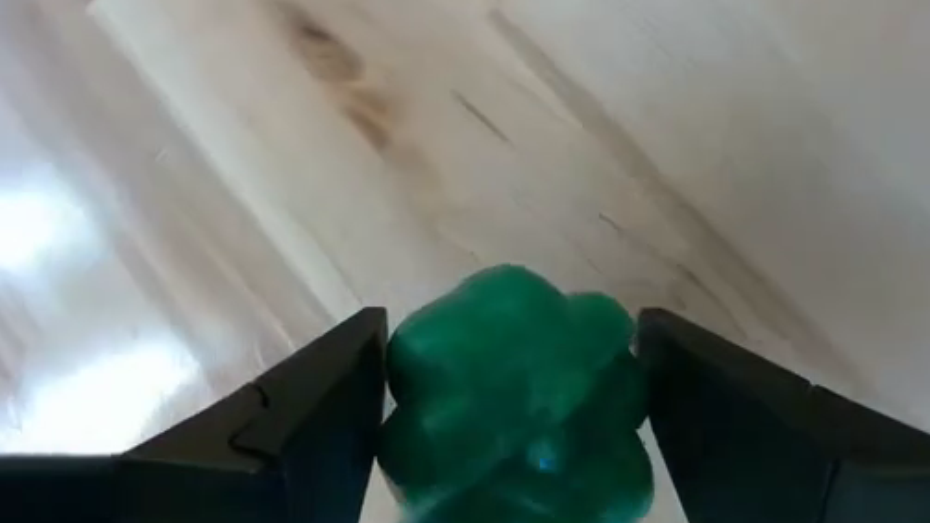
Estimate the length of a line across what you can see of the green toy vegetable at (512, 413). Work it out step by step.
Real size ≈ 4.0 cm
Opposite edges: (392, 413), (644, 413)
Size in the image = 644 − 392 = 252 px
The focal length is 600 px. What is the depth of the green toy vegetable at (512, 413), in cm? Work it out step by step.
Depth = focal length × real size / size in the image = 600 × 4.0 / 252 = 9.5 cm
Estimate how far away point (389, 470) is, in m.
0.09
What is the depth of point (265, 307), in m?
0.16
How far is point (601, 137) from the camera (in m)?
0.12
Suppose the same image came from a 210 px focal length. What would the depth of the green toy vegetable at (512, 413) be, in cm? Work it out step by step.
Depth = focal length × real size / size in the image = 210 × 4.0 / 252 = 3.3 cm
